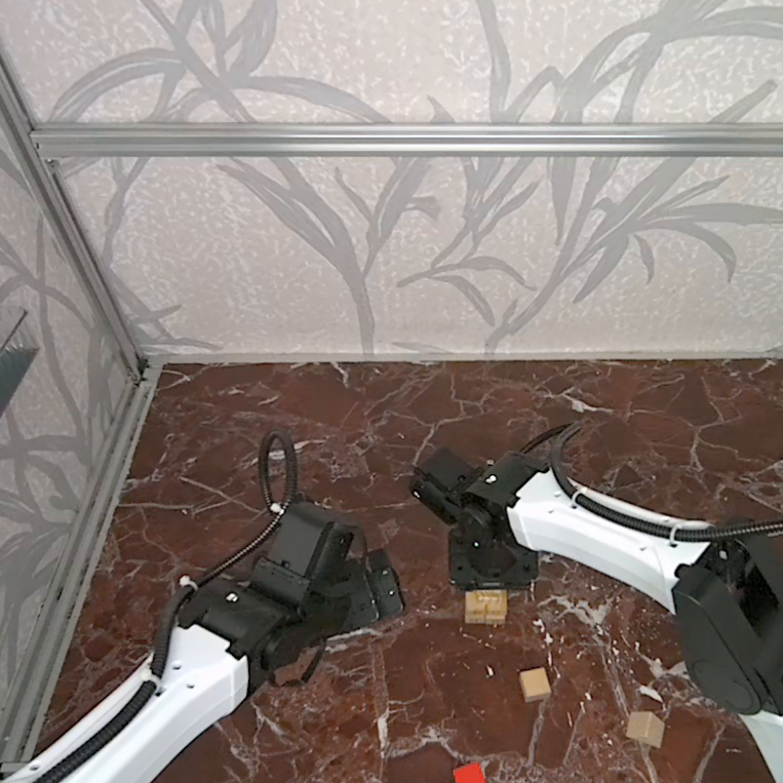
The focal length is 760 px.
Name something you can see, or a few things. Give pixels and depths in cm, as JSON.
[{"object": "red cube block", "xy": [471, 782], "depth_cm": 81.9}, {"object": "small wood cube", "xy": [646, 726], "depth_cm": 85.0}]
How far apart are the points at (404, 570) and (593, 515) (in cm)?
43.1
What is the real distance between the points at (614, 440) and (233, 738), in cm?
65.8
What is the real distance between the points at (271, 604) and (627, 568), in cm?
28.4
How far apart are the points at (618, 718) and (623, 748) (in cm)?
3.4
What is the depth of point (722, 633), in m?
0.536
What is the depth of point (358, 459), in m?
1.116
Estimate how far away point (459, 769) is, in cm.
83.5
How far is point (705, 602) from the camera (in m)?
0.535
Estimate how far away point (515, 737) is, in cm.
85.9
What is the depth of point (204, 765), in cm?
84.5
